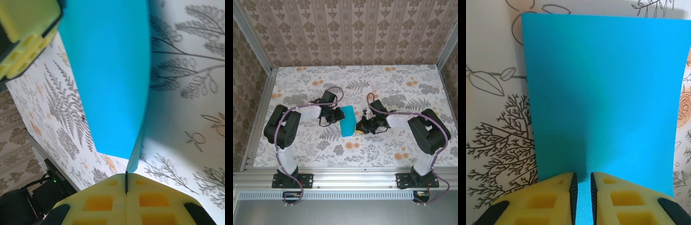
Operator: how much sideways and how much vertical for the gripper to target the sheet at (108, 70)
A. 1.0 centimetres left, 5.0 centimetres up
B. 1.0 centimetres left, 5.0 centimetres down
Robot: A.
Operator: Compute the depth of the sheet at (108, 70) in camera coordinates.
A. 10.0 centimetres
B. 41.4 centimetres
C. 20.4 centimetres
D. 84.0 centimetres
Robot: A.
